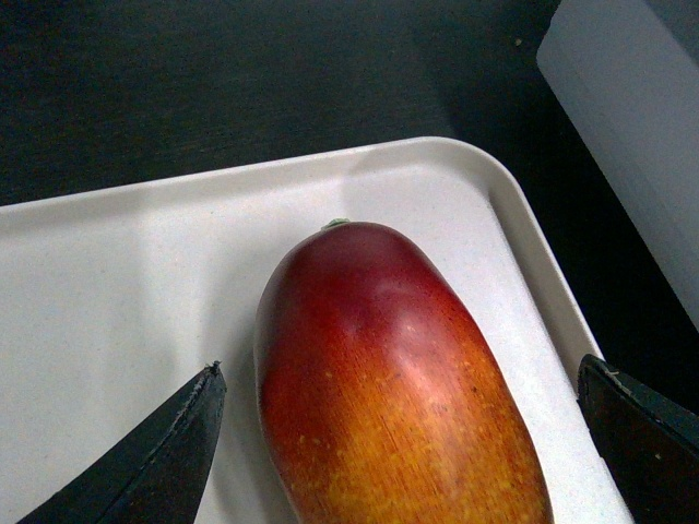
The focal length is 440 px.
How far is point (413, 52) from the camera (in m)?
0.226
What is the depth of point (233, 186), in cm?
17.4
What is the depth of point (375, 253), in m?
0.110
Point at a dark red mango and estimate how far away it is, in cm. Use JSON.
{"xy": [393, 382], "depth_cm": 8.9}
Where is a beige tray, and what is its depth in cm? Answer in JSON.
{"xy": [131, 273], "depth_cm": 15.9}
